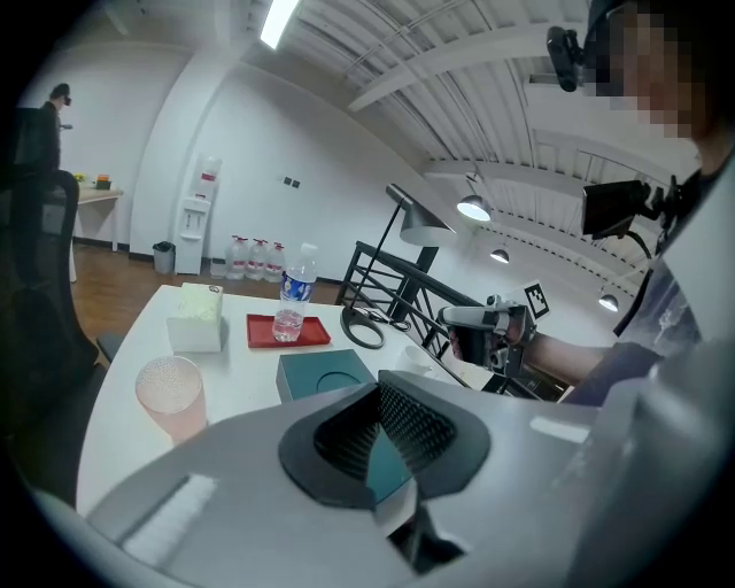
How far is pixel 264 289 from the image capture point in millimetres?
2009

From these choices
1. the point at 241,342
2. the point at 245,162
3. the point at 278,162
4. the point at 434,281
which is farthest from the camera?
the point at 278,162

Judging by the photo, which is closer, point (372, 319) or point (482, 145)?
point (372, 319)

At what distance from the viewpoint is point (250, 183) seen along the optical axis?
170.2cm

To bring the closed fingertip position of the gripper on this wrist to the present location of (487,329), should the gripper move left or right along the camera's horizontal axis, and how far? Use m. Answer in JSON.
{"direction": "right", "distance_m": 0.154}

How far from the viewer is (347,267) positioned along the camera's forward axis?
303.7 centimetres

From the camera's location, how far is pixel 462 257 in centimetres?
466.3

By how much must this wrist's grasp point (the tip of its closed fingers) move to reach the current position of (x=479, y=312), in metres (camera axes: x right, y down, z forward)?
(0.142, -0.020, 0.111)

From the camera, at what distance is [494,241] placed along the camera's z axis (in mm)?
4053

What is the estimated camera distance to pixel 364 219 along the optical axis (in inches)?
109.61

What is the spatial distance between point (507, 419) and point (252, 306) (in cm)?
54.9

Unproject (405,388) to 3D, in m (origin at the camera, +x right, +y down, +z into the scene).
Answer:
(0.017, 0.051, 0.082)

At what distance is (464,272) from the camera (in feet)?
14.94

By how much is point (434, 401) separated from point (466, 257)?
5318 millimetres

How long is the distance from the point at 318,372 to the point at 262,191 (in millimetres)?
2473

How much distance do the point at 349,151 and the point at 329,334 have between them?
2718 mm

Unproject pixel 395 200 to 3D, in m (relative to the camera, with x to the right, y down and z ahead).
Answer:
(0.073, -0.282, 0.512)

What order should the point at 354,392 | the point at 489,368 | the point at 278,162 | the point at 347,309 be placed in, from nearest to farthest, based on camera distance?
the point at 354,392 < the point at 489,368 < the point at 347,309 < the point at 278,162

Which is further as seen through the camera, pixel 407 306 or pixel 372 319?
pixel 407 306

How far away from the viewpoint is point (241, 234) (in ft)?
6.29

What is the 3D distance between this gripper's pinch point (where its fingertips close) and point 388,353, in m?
0.43

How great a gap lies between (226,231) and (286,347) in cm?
236.9

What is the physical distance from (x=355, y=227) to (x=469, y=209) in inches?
68.66

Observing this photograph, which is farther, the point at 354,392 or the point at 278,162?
the point at 278,162

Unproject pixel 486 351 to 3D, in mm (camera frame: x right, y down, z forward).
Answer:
(182, 100, 240)

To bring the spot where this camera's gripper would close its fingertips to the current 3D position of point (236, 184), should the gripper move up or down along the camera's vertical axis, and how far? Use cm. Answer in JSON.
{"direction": "up", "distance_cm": 133.9}

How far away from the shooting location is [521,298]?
0.22m
